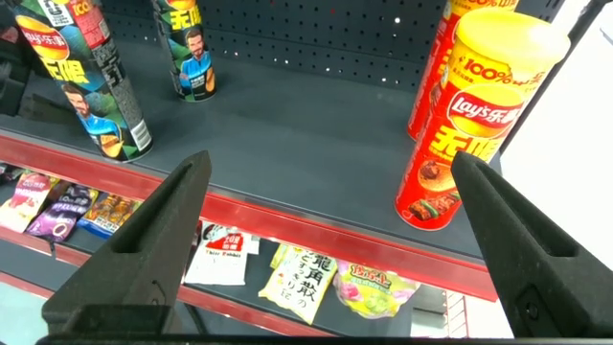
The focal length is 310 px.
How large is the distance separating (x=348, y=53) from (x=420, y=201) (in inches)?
12.15

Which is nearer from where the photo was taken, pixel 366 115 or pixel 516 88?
pixel 516 88

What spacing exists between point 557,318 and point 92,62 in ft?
1.220

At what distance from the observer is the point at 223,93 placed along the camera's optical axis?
0.512m

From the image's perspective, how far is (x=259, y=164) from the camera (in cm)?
40.2

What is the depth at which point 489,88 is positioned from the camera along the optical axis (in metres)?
0.209

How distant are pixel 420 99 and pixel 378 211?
16.2 cm

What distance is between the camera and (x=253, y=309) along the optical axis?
69.1 centimetres

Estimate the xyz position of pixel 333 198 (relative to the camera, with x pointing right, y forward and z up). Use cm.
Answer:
(3.4, 36.7, -3.0)

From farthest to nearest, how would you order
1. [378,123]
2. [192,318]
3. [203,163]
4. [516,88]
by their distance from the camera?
1. [192,318]
2. [378,123]
3. [516,88]
4. [203,163]

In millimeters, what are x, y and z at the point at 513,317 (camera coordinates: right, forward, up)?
(58, 86, -40)

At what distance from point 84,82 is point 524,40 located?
0.370 meters

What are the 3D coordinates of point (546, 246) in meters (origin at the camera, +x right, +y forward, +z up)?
(0.064, 0.083, -0.020)

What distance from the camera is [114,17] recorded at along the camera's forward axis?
61.2 centimetres

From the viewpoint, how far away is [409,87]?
52.6 cm

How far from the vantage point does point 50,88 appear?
518mm

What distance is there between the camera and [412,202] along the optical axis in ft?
1.056

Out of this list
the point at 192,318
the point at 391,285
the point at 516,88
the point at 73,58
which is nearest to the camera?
the point at 516,88

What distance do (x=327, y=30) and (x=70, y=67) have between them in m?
0.353

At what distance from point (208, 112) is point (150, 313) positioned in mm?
446

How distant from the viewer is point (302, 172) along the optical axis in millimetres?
395

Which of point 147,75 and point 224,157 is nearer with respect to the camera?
point 224,157

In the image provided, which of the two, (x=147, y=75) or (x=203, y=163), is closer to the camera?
(x=203, y=163)
